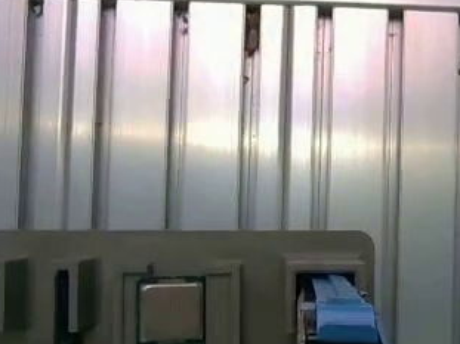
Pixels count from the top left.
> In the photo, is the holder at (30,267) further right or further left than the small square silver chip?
left
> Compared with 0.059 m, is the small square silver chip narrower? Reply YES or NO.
YES
